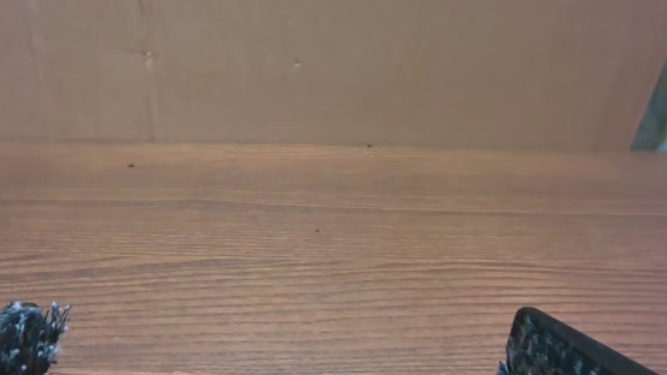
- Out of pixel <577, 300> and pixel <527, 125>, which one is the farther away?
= pixel <527, 125>
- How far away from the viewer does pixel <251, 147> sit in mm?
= 613
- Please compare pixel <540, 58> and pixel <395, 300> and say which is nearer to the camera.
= pixel <395, 300>
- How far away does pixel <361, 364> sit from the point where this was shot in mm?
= 319
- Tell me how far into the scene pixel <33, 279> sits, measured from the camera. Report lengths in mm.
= 359
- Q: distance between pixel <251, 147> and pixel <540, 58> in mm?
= 389
